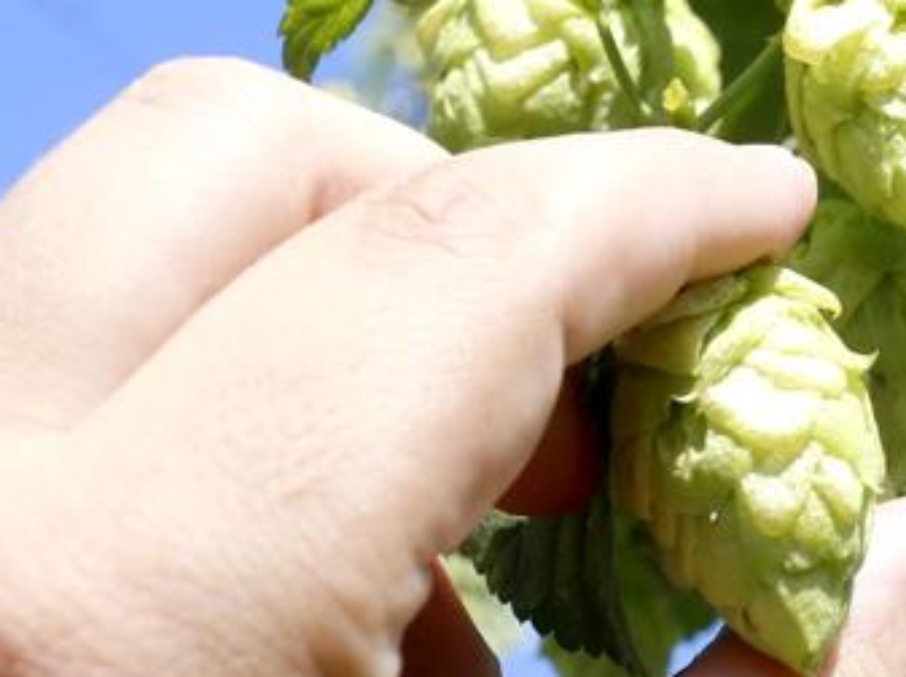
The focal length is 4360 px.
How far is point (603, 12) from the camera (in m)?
0.501
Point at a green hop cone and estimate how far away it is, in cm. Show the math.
Location: (751, 458)
Endpoints: (719, 280), (794, 667)
Size in the image = sqrt((794 - 719)^2 + (667 - 280)^2) = 394 px
Physical size: about 4.0 cm
Distance = focal length * physical size / size in the image = 4360 * 4.0 / 394 = 44.3 cm
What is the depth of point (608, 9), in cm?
50.8
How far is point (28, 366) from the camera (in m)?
0.417
